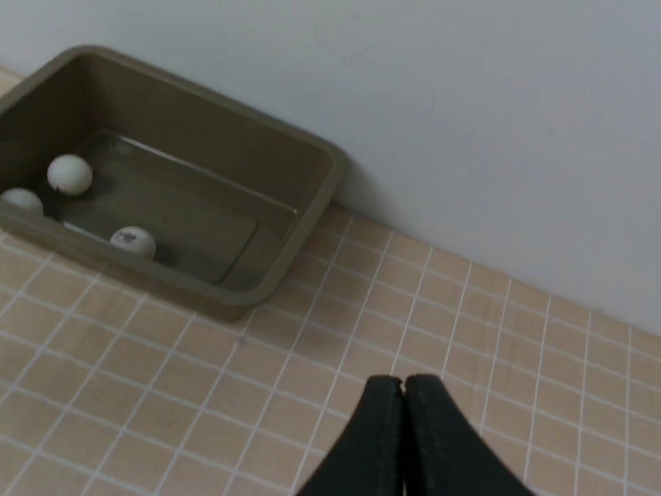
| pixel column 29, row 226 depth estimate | 20.5 inches |
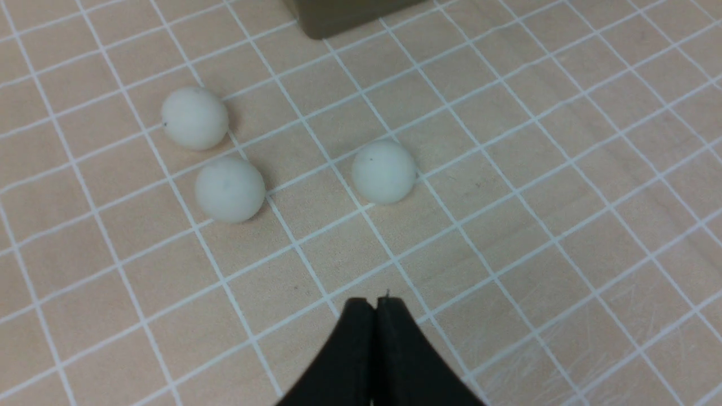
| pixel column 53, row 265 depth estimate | 11.7 inches |
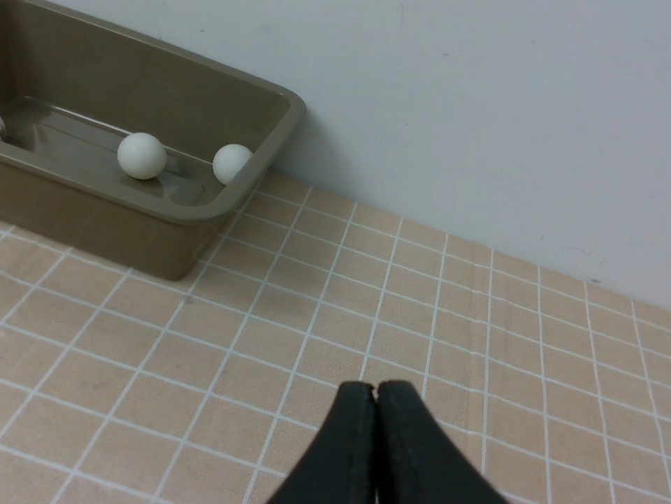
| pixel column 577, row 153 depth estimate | 22.0 inches |
